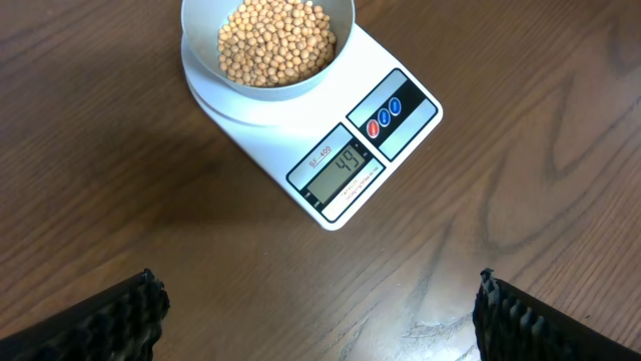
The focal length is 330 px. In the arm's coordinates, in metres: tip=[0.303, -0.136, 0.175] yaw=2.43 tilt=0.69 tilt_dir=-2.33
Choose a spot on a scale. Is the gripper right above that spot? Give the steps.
Scale: at (331, 139)
Going straight down, the gripper lands at: (313, 270)
Offset right in the picture ≈ 0.013 m
Offset up in the picture ≈ 0.105 m
Picture right, in the arm's axes = (cos(yaw), sin(yaw)) = (cos(2.43), sin(2.43)) = (-0.757, 0.653)
Picture up, in the arm's axes = (-sin(yaw), cos(yaw)) = (-0.653, -0.757)
Move = offset right × picture right + offset up × picture up = 0.013 × (-0.757, 0.653) + 0.105 × (-0.653, -0.757) = (-0.078, -0.071) m
New position = tip + move = (0.303, -0.136) + (-0.078, -0.071) = (0.225, -0.207) m
Length of the move = √((-0.078)² + (-0.071)²) = 0.105 m
Lined up (within 0.02 m)? 0.105 ≥ 0.02, so no
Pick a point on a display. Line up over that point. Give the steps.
Display: at (348, 161)
Going straight down, the gripper lands at: (313, 270)
Offset right in the picture ≈ 0.028 m
Offset up in the picture ≈ 0.089 m
Picture right, in the arm's axes = (cos(yaw), sin(yaw)) = (cos(2.43), sin(2.43)) = (-0.757, 0.653)
Picture up, in the arm's axes = (-sin(yaw), cos(yaw)) = (-0.653, -0.757)
Move = offset right × picture right + offset up × picture up = 0.028 × (-0.757, 0.653) + 0.089 × (-0.653, -0.757) = (-0.079, -0.049) m
New position = tip + move = (0.303, -0.136) + (-0.079, -0.049) = (0.224, -0.185) m
Length of the move = √((-0.079)² + (-0.049)²) = 0.093 m
Lined up already (within 0.02 m)? 0.093 ≥ 0.02, so no
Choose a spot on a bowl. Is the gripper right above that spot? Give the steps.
Bowl: at (203, 38)
Going straight down, the gripper lands at: (313, 270)
Offset right in the picture ≈ -0.083 m
Offset up in the picture ≈ 0.166 m
Picture right, in the arm's axes = (cos(yaw), sin(yaw)) = (cos(2.43), sin(2.43)) = (-0.757, 0.653)
Picture up, in the arm's axes = (-sin(yaw), cos(yaw)) = (-0.653, -0.757)
Move = offset right × picture right + offset up × picture up = -0.083 × (-0.757, 0.653) + 0.166 × (-0.653, -0.757) = (-0.046, -0.180) m
New position = tip + move = (0.303, -0.136) + (-0.046, -0.180) = (0.257, -0.316) m
Length of the move = √((-0.046)² + (-0.180)²) = 0.186 m
Lined up (within 0.02 m)? 0.186 ≥ 0.02, so no
